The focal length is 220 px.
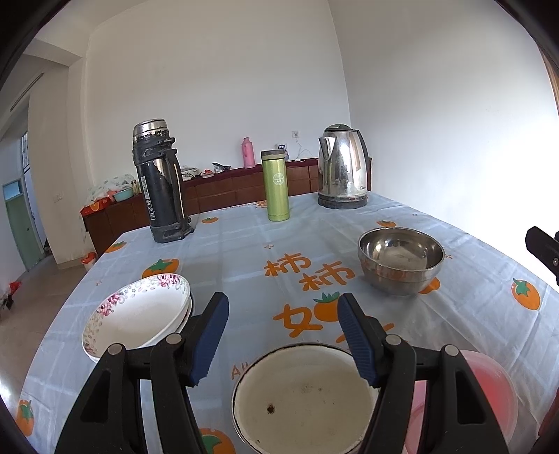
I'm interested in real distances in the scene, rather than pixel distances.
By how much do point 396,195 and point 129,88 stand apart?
3.460 metres

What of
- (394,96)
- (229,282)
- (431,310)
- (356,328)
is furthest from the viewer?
(394,96)

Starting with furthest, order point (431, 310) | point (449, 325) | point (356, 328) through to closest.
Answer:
1. point (431, 310)
2. point (449, 325)
3. point (356, 328)

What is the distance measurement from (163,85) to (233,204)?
1811 millimetres

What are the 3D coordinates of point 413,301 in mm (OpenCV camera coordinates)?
(177, 81, 242)

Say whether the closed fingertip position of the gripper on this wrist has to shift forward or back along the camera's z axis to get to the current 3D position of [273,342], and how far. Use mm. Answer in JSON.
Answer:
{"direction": "forward", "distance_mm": 91}

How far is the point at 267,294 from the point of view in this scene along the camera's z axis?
0.992 ft

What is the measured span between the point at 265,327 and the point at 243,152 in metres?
2.345

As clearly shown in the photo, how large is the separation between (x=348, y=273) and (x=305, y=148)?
8.234ft

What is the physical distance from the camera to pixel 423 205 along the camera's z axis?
165.7 centimetres

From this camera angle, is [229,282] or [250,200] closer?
[229,282]

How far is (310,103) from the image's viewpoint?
89.90 inches

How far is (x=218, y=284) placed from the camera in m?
0.332

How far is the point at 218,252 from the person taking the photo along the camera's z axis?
437 mm

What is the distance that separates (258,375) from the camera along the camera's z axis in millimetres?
147

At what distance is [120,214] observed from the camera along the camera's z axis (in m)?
1.911

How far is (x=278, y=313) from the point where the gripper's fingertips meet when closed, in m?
0.146

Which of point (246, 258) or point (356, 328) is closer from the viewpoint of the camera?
point (356, 328)

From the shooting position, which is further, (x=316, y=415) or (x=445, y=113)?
(x=445, y=113)

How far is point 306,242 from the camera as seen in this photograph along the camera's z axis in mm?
436

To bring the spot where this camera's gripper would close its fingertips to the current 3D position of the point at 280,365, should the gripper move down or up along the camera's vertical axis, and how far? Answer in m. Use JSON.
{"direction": "down", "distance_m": 0.071}

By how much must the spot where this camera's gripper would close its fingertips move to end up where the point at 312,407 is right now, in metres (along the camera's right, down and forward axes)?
(0.028, 0.112, 0.015)

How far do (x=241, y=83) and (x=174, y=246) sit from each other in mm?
2436

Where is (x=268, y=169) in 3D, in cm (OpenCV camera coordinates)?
(-3.4, -17.8, 51.7)

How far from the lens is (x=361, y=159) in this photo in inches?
22.85

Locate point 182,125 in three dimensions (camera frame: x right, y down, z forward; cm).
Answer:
(-117.4, -136.0, 207.7)

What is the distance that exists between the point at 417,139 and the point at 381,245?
1.863m
